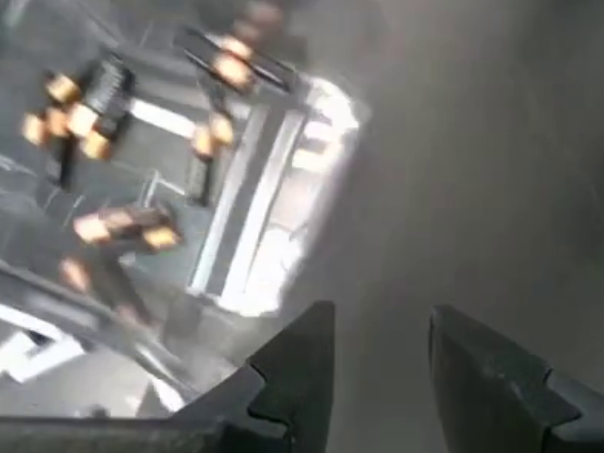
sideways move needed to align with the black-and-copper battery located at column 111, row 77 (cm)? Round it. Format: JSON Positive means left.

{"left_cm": 15}

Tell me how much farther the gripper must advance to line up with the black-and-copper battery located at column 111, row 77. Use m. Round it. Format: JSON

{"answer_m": 0.22}

